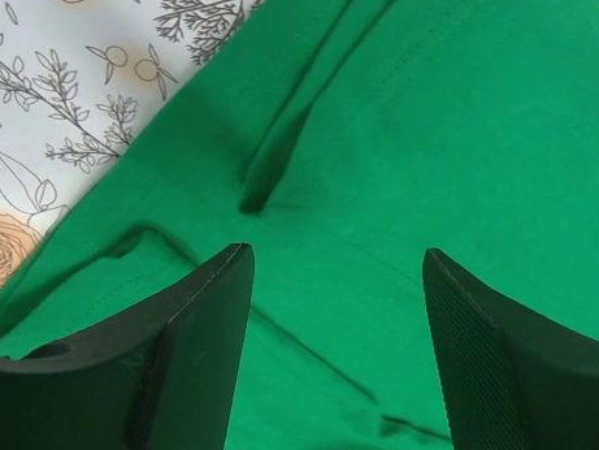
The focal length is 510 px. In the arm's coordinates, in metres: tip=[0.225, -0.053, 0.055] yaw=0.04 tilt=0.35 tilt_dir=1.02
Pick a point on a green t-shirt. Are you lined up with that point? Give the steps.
Green t-shirt: pixel (442, 86)
Where the gripper would land: (312, 183)
Gap right in the image ≈ 0.044 m
Gap up in the image ≈ 0.034 m
Image right, in the arm's axes = (cos(yaw), sin(yaw)) = (cos(0.04), sin(0.04)) = (0.999, 0.040)
Image up, in the arm's axes = (-sin(yaw), cos(yaw)) = (-0.040, 0.999)
Move = gap right · image right + gap up · image up = 0.044 · (0.999, 0.040) + 0.034 · (-0.040, 0.999) = (0.043, 0.036) m
New position = tip + move = (0.225, -0.053) + (0.043, 0.036) = (0.268, -0.017) m
Distance to move = √(0.043² + 0.036²) = 0.056 m
Lined up (within 0.02 m)? 0.056 ≥ 0.02, so no
